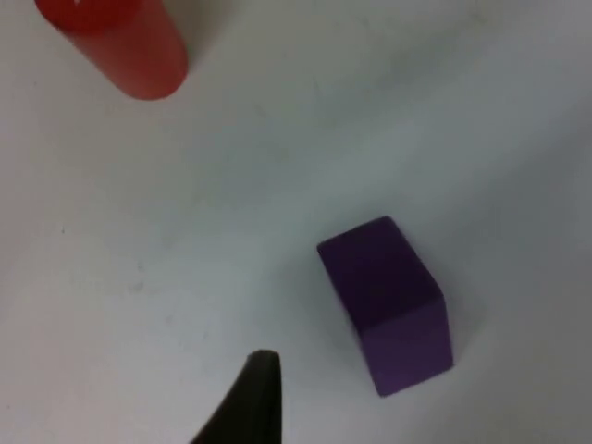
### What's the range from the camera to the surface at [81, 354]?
approx. 199 millimeters

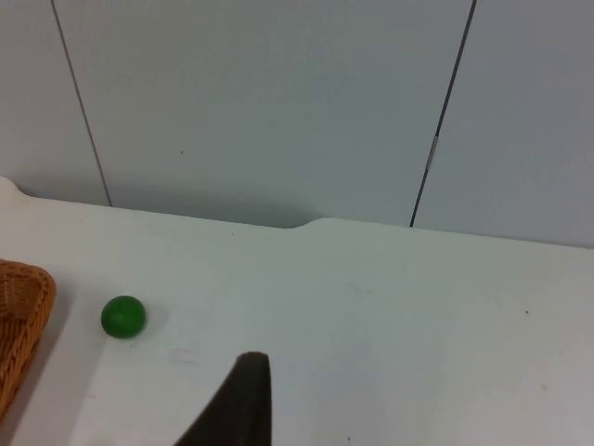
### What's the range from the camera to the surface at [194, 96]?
approx. 619 millimeters

